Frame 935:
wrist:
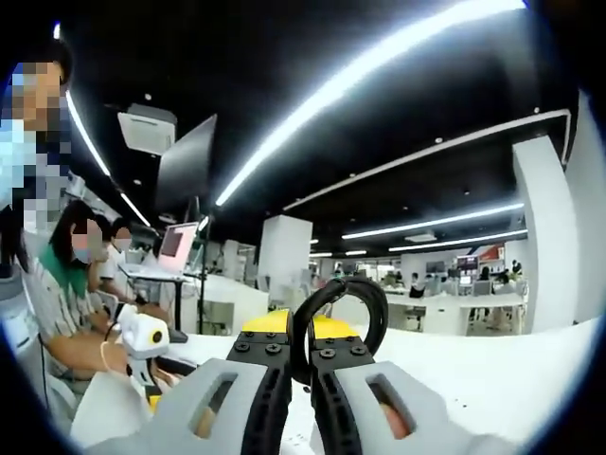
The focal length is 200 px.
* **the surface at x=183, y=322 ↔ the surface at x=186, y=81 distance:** 2.59 m
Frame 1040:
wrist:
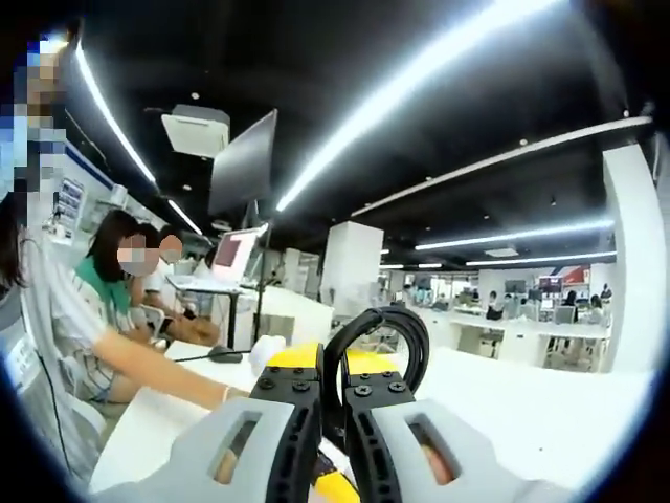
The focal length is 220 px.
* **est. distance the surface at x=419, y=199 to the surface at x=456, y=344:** 2.55 m
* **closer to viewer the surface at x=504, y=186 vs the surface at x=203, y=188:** the surface at x=504, y=186
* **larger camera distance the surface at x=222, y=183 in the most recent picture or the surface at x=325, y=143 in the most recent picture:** the surface at x=325, y=143 in the most recent picture
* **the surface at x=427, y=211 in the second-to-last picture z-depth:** 4.02 m
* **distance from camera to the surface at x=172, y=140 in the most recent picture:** 2.22 m
